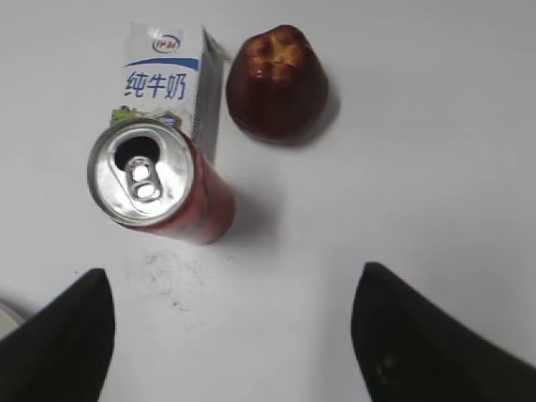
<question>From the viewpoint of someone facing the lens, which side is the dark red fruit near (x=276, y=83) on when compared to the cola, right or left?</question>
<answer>left</answer>
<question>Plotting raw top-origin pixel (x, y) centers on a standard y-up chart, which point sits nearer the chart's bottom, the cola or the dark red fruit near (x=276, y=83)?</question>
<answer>the dark red fruit</answer>
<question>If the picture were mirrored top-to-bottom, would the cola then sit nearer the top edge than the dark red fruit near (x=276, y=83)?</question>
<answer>yes</answer>
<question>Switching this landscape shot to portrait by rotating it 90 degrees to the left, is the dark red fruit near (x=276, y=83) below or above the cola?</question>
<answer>above</answer>
